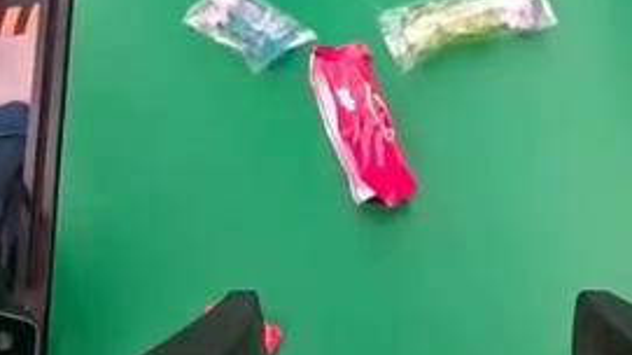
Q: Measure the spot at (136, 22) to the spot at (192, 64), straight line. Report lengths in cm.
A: Around 4.9 cm, point to point.
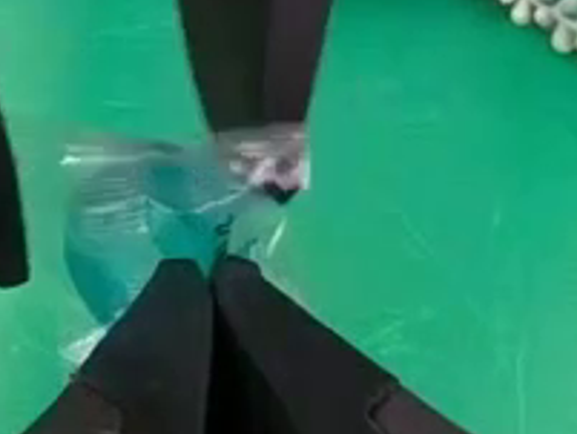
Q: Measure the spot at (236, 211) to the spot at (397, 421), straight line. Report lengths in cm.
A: Around 4.8 cm, point to point.
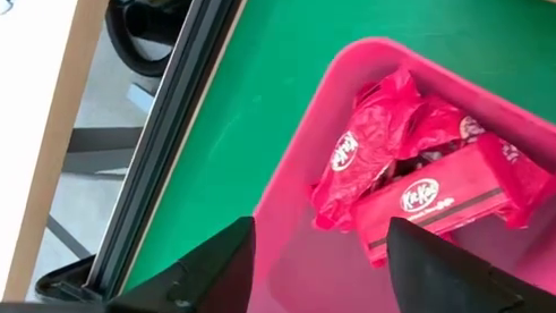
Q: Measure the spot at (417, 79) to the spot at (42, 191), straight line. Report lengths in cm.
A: Around 33.6 cm, point to point.
